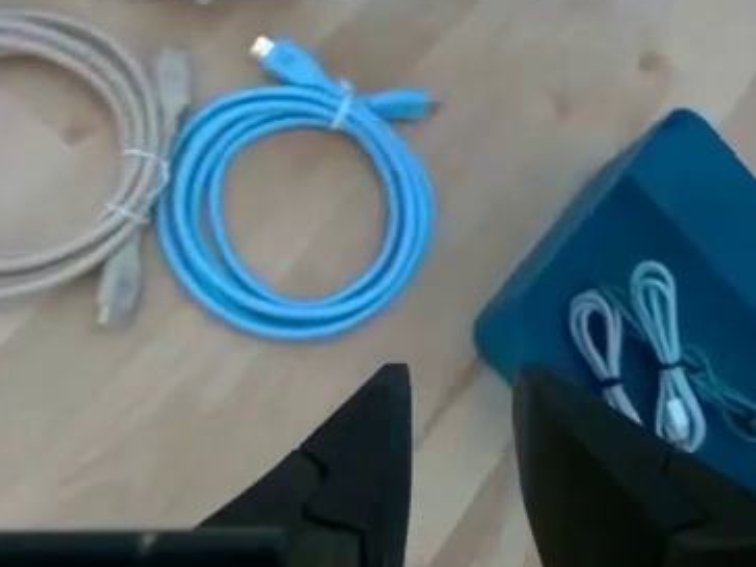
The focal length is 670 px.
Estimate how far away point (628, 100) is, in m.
0.467
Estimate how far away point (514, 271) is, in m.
0.414
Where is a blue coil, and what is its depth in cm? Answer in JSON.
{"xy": [308, 210], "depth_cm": 37.9}
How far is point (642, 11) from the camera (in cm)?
48.7
